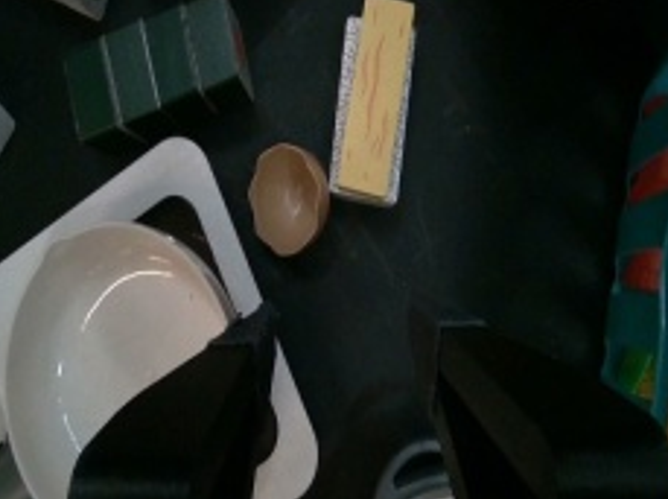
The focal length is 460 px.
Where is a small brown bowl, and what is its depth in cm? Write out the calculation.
Location: (290, 194)
Edges: (249, 199), (328, 199)
Span in the image = 328 - 249 = 79 px
True span ≈ 4.4 cm
Depth = focal length · true span / span in the image = 460 · 4.4 / 79 = 25.6 cm
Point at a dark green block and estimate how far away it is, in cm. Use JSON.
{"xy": [156, 62], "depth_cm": 23.3}
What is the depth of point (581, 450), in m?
0.073
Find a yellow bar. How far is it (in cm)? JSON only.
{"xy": [374, 97], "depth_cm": 23.2}
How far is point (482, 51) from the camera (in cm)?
26.0
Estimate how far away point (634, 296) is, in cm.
21.1
